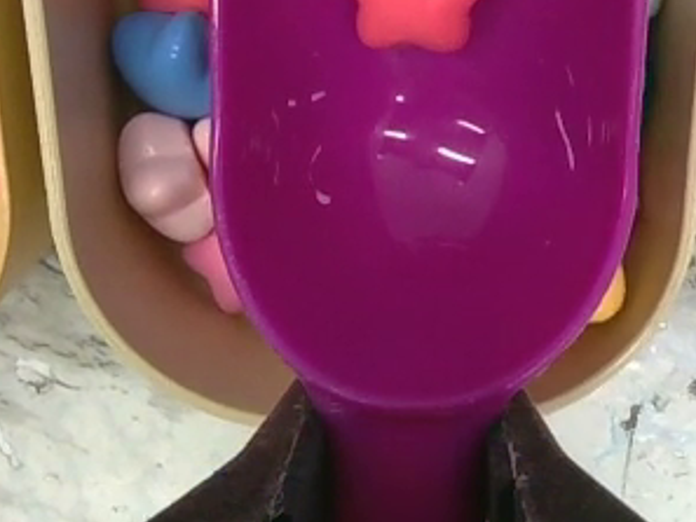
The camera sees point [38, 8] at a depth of 13.9 centimetres.
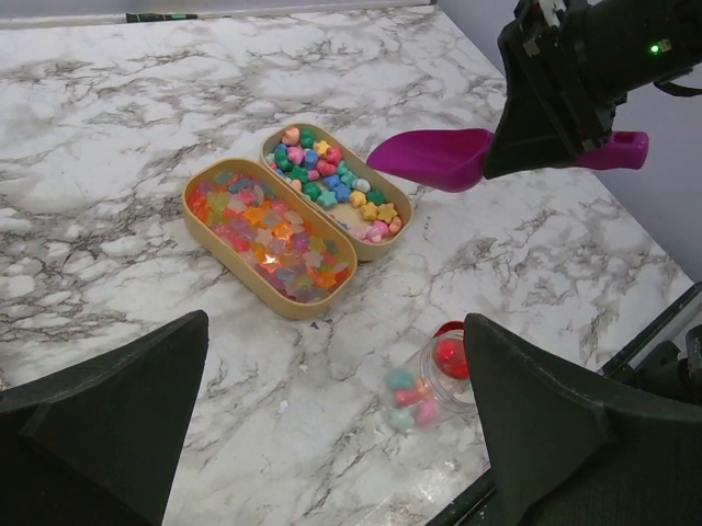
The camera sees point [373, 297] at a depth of 48.2 centimetres.
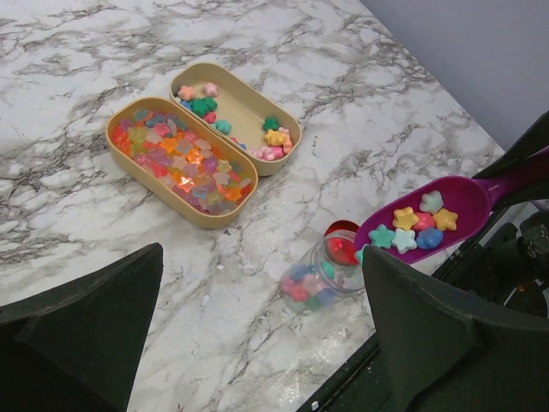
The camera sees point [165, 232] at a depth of 40.2 centimetres.
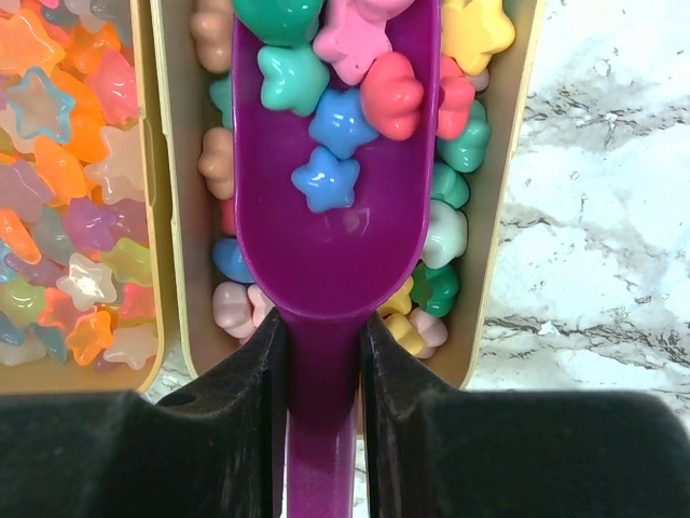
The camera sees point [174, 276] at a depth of 14.1 centimetres.
